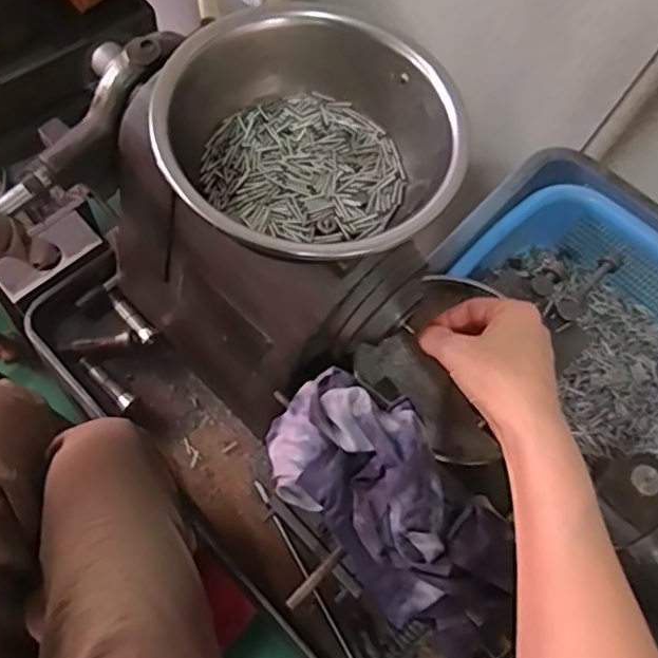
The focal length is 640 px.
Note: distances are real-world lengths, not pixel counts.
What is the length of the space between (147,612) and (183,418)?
23.7 centimetres

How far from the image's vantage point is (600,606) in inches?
11.43

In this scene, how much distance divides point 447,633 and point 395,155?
303 millimetres

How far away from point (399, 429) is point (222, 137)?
22.3 cm

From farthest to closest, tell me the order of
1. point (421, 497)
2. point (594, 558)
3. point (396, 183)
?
1. point (396, 183)
2. point (421, 497)
3. point (594, 558)

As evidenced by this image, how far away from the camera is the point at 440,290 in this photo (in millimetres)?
541

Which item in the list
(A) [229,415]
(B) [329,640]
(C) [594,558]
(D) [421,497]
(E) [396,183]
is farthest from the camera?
(A) [229,415]

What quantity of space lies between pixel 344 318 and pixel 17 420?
0.972 feet

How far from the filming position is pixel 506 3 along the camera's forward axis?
0.753 meters

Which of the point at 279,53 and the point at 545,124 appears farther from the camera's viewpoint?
the point at 545,124

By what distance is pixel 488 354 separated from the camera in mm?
392

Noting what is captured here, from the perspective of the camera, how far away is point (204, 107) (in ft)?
1.379

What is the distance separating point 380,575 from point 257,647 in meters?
0.906

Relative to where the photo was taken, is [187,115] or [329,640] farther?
[329,640]

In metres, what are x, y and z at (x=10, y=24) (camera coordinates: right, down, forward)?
(-0.390, -0.372, 0.745)

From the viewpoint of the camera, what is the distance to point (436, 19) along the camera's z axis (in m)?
0.817

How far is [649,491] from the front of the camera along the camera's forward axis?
16.09 inches

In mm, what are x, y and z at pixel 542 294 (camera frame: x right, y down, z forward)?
(171, -28, 548)

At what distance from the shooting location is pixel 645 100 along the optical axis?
28.49 inches

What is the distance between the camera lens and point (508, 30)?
0.770 metres

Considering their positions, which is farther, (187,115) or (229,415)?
(229,415)

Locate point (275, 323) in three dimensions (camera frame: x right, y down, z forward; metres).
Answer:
(-0.041, -0.004, 0.476)
